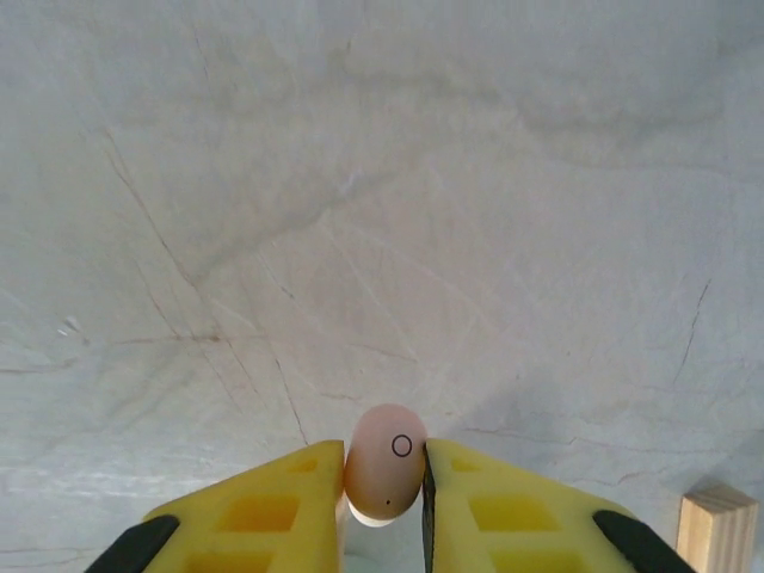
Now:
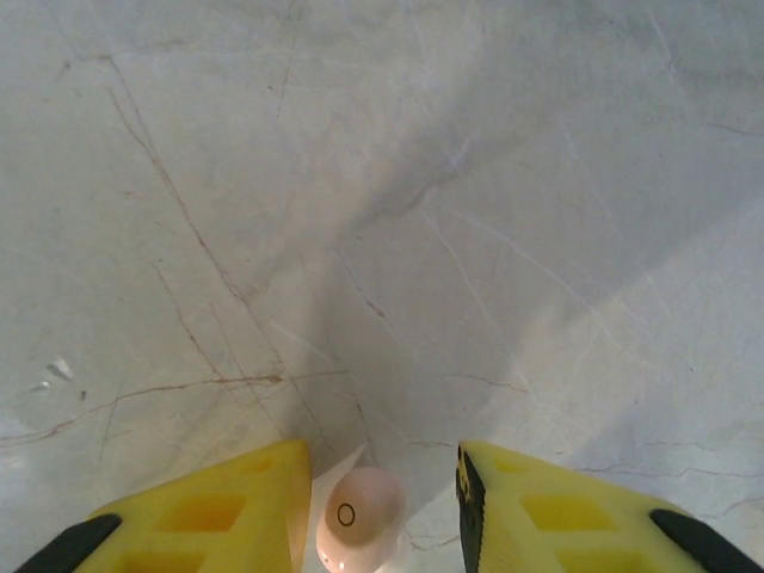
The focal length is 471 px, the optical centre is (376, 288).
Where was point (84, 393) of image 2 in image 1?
[86, 340]
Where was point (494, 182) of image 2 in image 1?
[375, 204]
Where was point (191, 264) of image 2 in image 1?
[157, 259]
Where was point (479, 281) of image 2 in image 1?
[368, 275]
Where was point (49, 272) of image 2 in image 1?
[67, 262]
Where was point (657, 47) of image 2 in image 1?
[504, 106]
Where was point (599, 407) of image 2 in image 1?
[483, 379]
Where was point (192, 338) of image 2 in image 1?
[158, 307]
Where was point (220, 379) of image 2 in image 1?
[177, 336]
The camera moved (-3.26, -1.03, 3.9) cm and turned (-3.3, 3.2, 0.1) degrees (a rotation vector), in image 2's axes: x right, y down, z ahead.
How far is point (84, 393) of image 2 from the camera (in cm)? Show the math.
In image 1: (86, 340)
Lens distortion: small
Without the rotation = (86, 340) rotated by (3.3, -3.2, -0.1) degrees = (50, 315)
Shift in y = 315 − 393 = -78 px
Pixels from centre = 315 − 288 = 27 px
Depth = (focal length × move down − pixels from centre × move ahead) ÷ shift = (471 × (-1.03) − 27 × 3.9) ÷ (-78) = (-485.13 − 105.3) ÷ (-78) = -590.43 ÷ (-78) = 7.6 cm
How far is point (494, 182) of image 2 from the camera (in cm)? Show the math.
In image 1: (375, 204)
Lens distortion: small
Without the rotation = (375, 204) rotated by (3.3, -3.2, -0.1) degrees = (348, 176)
Shift in x = 348 − 494 = -146 px
Pixels from centre = 348 − 376 = -28 px
Depth = (focal length × move right − pixels from centre × move ahead) ÷ shift = (471 × (-3.26) − (-28) × 3.9) ÷ (-146) = (-1535.46 − (-109.2)) ÷ (-146) = -1426.26 ÷ (-146) = 9.8 cm
